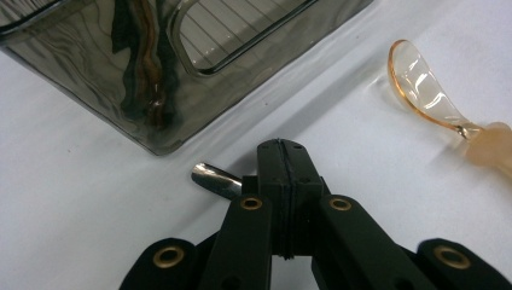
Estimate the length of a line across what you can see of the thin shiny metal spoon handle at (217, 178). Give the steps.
Actual size ≈ 1.0 cm
Edges: (212, 191), (221, 170)
Size in pixels = sqrt((221 - 212)^2 + (191 - 170)^2) = 23 px
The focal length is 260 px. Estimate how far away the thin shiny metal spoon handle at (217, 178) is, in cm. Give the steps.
Depth = focal length * actual size / size in pixels = 260 * 1.0 / 23 = 11.3 cm
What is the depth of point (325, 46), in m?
0.137
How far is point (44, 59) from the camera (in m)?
0.058
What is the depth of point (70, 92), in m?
0.070
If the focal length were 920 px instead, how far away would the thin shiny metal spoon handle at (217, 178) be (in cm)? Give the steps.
Depth = focal length * actual size / size in pixels = 920 * 1.0 / 23 = 40.0 cm
